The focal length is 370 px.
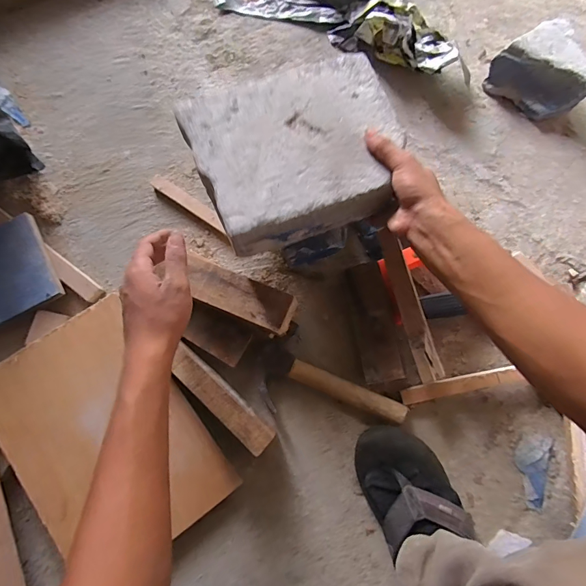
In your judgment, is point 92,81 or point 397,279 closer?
point 397,279

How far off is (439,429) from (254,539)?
0.960 ft

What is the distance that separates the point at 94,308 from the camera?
526 mm

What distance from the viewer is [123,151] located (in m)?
0.613

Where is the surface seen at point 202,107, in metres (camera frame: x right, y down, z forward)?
(-0.111, -0.228, 0.457)

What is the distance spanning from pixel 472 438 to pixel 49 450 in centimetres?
56.7

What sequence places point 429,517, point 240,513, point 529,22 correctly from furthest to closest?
point 529,22 → point 240,513 → point 429,517

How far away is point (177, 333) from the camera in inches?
13.65

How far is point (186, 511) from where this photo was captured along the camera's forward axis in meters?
0.475

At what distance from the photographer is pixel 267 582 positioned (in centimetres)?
48.2

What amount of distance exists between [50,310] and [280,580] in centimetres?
49.4

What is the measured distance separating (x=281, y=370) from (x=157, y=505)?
26.2 centimetres

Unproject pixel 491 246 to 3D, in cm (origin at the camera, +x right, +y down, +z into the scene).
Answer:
(19.2, -4.5, 35.7)

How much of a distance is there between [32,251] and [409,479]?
0.615 m

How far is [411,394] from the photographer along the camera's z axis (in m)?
0.519

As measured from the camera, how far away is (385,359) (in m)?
0.509

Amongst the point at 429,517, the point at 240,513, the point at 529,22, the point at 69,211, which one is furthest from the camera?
the point at 529,22

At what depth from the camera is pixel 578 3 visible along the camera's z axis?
67.8 centimetres

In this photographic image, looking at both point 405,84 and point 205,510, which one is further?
point 405,84

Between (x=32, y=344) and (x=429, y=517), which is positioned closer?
(x=429, y=517)

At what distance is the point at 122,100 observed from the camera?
63.5cm

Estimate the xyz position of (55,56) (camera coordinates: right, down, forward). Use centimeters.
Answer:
(-41.3, -41.2, 64.5)

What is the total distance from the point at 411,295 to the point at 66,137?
0.611 m
